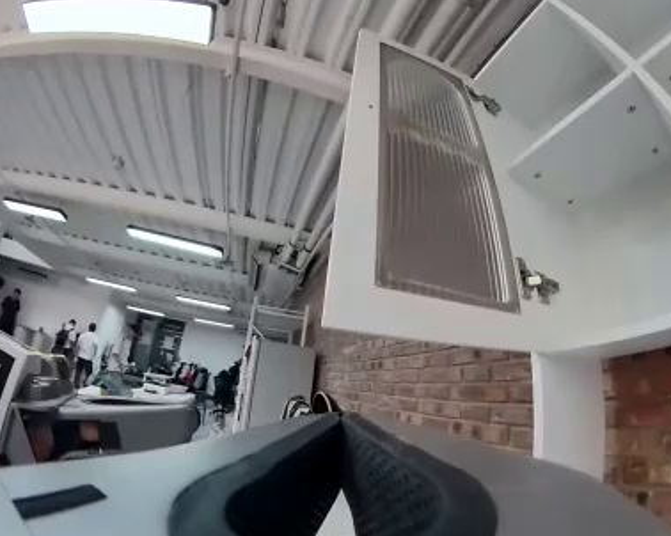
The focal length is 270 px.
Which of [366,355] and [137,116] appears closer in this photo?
[366,355]

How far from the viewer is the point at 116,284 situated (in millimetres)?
4274

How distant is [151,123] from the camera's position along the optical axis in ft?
6.091

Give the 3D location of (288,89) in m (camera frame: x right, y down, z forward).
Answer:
(-0.311, -1.183, 1.597)

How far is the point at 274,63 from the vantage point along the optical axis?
50.23 inches

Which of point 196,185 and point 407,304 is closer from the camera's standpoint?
point 407,304

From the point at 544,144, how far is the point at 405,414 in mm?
1036

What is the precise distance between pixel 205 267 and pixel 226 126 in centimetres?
274.6

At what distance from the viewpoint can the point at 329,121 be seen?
5.928 feet

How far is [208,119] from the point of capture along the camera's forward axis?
1.844m

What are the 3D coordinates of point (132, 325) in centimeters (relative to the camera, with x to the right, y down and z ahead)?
(-369.7, 100.4, 413.9)

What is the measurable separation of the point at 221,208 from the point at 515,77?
3.013 meters

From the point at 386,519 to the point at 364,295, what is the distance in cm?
19.1

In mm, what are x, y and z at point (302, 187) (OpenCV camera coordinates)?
(-311, -768, 2491)

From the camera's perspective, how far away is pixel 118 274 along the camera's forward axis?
442.6 cm

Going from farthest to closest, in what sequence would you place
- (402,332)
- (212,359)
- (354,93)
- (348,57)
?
(212,359)
(348,57)
(354,93)
(402,332)

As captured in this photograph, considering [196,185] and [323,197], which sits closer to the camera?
[323,197]

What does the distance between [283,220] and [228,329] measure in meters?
2.587

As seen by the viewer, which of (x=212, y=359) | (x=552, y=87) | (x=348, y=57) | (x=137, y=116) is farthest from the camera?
(x=212, y=359)

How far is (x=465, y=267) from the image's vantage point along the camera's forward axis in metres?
0.301

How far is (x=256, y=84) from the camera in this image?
1.557 m

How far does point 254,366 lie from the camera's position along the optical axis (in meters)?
2.049

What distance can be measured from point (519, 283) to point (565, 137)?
10.14 inches
